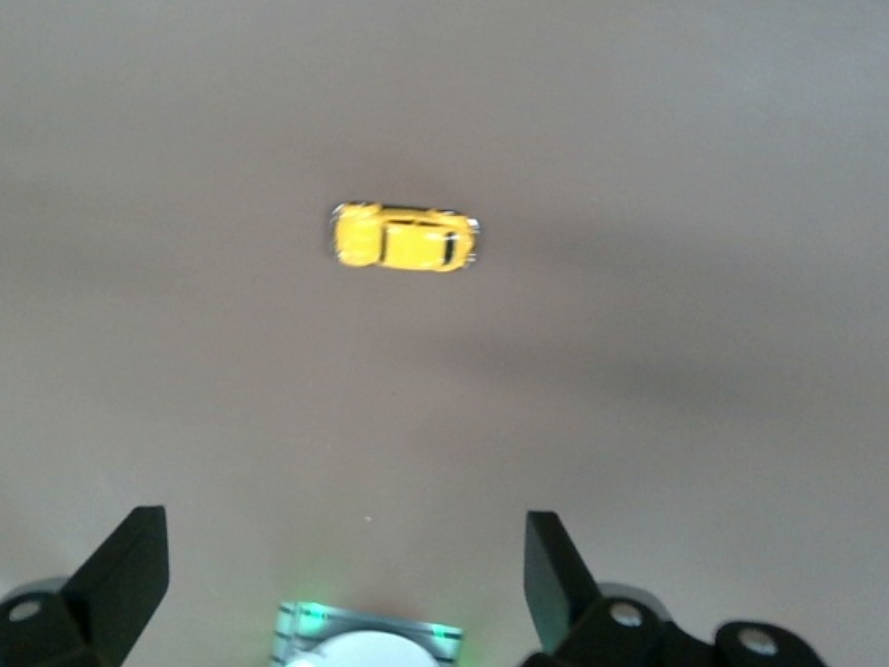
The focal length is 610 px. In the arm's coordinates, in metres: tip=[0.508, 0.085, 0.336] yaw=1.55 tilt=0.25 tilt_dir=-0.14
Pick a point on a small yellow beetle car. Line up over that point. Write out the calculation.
Small yellow beetle car: pixel (399, 237)
Going straight down, the gripper lands at: (384, 233)
Error right in the image ~ 0.011 m
Error up in the image ~ -0.003 m
Image right, in the arm's axes = (cos(yaw), sin(yaw)) = (cos(1.55), sin(1.55)) = (0.021, 1.000)
Image up, in the arm's axes = (-sin(yaw), cos(yaw)) = (-1.000, 0.021)
Move = error right * image right + error up * image up = 0.011 * (0.021, 1.000) + (-0.003) * (-1.000, 0.021) = (0.003, 0.011) m
New position = tip + move = (0.508, 0.085) + (0.003, 0.011) = (0.511, 0.096) m
Distance to move = sqrt(0.003**2 + 0.011**2) = 0.011 m
Lined up already (within 0.02 m)? 0.011 < 0.02, so yes
